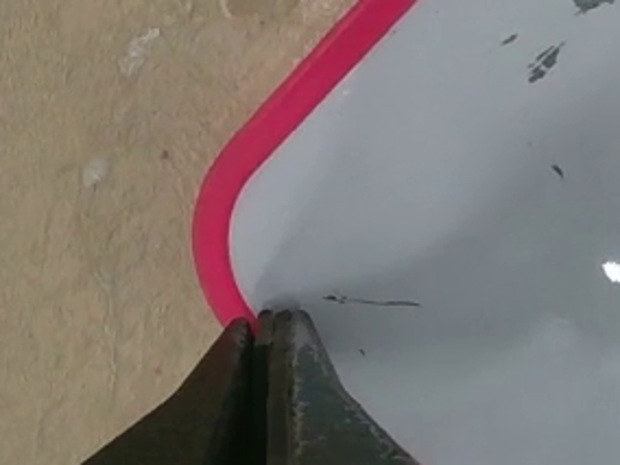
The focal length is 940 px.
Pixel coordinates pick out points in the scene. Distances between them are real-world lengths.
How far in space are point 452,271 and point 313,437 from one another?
55 millimetres

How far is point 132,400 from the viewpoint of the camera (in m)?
0.173

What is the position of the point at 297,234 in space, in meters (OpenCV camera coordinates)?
(-0.002, 0.000, 0.148)

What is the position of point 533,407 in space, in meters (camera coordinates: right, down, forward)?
(0.036, 0.028, 0.151)

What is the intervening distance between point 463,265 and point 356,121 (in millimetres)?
28

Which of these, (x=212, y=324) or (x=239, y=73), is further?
(x=212, y=324)

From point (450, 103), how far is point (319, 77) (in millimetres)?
19

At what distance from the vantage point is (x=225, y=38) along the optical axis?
0.138m

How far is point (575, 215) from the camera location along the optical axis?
13.5 cm

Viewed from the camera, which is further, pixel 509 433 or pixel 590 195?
pixel 509 433

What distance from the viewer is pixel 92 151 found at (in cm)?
15.2

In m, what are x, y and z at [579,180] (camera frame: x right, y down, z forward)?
(0.038, -0.008, 0.132)

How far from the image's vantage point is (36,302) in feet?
0.552

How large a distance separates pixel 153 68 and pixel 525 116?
0.184 ft

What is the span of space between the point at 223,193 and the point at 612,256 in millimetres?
60

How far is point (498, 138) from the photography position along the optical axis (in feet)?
0.436

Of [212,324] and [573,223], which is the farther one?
[212,324]

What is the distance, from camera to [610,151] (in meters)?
0.130

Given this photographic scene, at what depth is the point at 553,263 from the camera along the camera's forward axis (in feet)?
0.457

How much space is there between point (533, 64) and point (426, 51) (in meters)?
0.015

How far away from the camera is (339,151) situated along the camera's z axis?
140mm
